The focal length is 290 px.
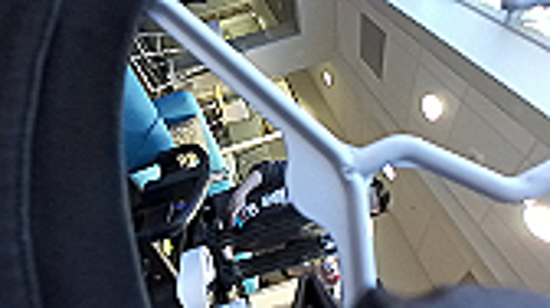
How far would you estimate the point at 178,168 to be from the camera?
114.9 cm

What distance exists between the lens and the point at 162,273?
2.793 ft
